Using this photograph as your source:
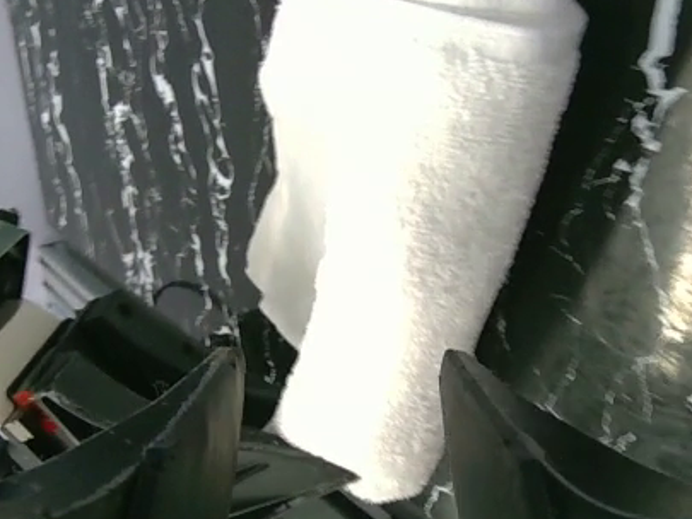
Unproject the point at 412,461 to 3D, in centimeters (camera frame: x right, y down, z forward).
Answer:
(2.6, 7.8, 25.5)

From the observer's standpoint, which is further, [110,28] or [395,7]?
[110,28]

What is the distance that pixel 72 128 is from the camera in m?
0.573

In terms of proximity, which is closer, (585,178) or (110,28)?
(585,178)

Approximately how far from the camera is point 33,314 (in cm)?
25.1

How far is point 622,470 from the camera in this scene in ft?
0.262

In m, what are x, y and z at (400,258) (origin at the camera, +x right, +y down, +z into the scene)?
(0.016, 0.000, 0.192)

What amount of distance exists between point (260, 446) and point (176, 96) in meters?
0.238

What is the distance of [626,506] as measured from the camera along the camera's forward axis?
63 millimetres

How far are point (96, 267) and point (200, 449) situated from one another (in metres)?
0.557

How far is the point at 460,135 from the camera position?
175 mm

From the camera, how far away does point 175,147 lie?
429mm

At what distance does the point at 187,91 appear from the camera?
1.306ft

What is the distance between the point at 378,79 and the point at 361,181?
0.096 ft

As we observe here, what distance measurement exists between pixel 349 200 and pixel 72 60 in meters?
0.421

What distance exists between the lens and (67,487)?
0.244 ft

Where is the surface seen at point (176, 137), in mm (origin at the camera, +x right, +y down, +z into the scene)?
(-107, -77, 425)

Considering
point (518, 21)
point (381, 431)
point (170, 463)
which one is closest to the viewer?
point (170, 463)

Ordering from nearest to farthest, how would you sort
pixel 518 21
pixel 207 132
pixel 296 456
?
pixel 518 21 → pixel 296 456 → pixel 207 132

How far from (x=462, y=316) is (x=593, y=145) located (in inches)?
2.61

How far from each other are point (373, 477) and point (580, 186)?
0.436 feet

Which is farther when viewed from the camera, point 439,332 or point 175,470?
point 439,332

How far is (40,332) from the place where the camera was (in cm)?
25.2
